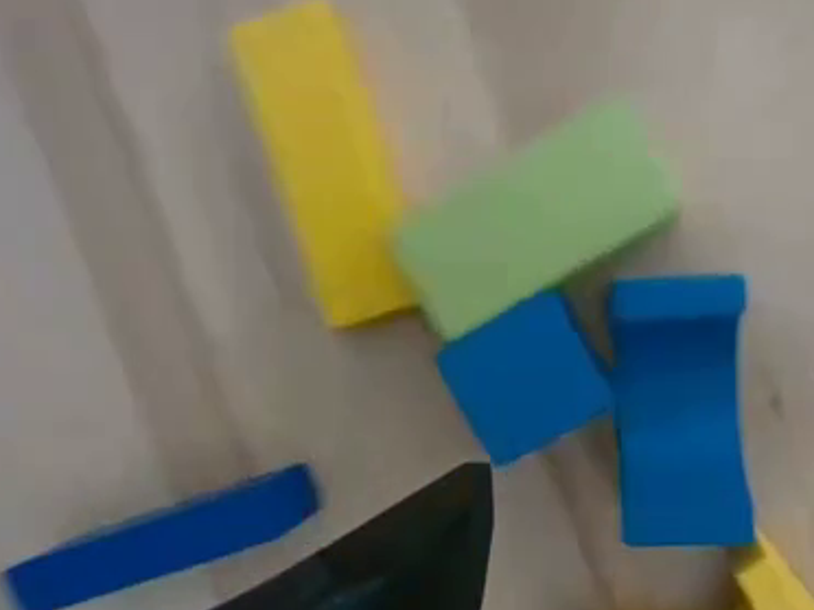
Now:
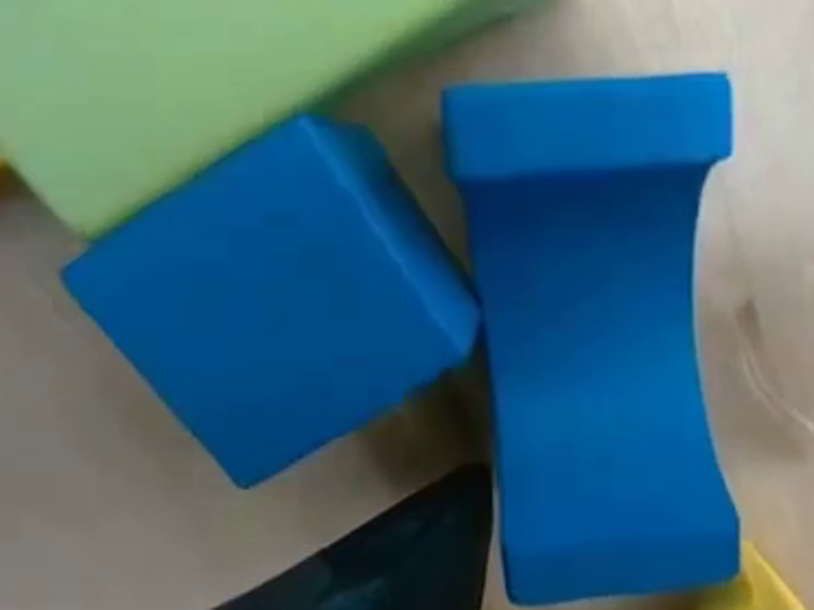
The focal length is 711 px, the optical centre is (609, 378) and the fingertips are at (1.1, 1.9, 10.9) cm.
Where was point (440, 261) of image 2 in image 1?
[597, 362]
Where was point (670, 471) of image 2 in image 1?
[717, 473]
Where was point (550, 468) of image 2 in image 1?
[652, 467]
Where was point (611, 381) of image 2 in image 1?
[687, 424]
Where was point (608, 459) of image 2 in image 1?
[683, 464]
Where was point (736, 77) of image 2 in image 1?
[752, 273]
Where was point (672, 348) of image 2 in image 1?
[716, 410]
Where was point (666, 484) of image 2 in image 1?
[714, 480]
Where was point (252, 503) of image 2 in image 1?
[502, 475]
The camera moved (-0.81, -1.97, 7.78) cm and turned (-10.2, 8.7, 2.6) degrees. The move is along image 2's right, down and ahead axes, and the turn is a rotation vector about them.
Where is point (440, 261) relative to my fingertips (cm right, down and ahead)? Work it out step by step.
Same point in image 1: (597, 362)
Lens distortion: small
Without the rotation = (597, 362) rotated by (10.2, -8.7, -2.6) degrees = (483, 235)
Shift in x = 483 - 440 = 43 px
Pixels from centre = 483 - 609 = -126 px
Depth = (focal length × move right - pixels from centre × move ahead) / shift = (711 × (-0.81) - (-126) × 7.78) / 43 = (-575.91 - (-980.28)) / 43 = 404.37 / 43 = 9.4 cm
Right of the camera = (x - centre x) × depth / focal length = (440 - 609) × 9.4 / 711 = -2.2 cm
Down from the camera = (y - centre y) × depth / focal length = (261 - 378) × 9.4 / 711 = -1.5 cm
From the fingertips = (right, down, depth) - fingertips = (-2.2, -1.5, 9.4) - (1.1, 1.9, 10.9) = (-3.3, -3.4, -1.5) cm
Between the fingers? no
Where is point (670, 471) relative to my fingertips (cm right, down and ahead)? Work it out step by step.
Same point in image 1: (717, 473)
Lens distortion: small
Without the rotation = (717, 473) rotated by (10.2, -8.7, -2.6) degrees = (609, 343)
Shift in y = 343 - 471 = -128 px
Pixels from centre = 343 - 378 = -35 px
Depth = (focal length × move down - pixels from centre × move ahead) / shift = (711 × (-1.97) - (-35) × 7.78) / (-128) = (-1400.67 - (-272.3)) / (-128) = -1128.37 / (-128) = 8.8 cm
Right of the camera = (x - centre x) × depth / focal length = (670 - 609) × 8.8 / 711 = 0.8 cm
Down from the camera = (y - centre y) × depth / focal length = (471 - 378) × 8.8 / 711 = 1.2 cm
From the fingertips = (right, down, depth) - fingertips = (0.8, 1.2, 8.8) - (1.1, 1.9, 10.9) = (-0.3, -0.7, -2.1) cm
Between the fingers? maybe
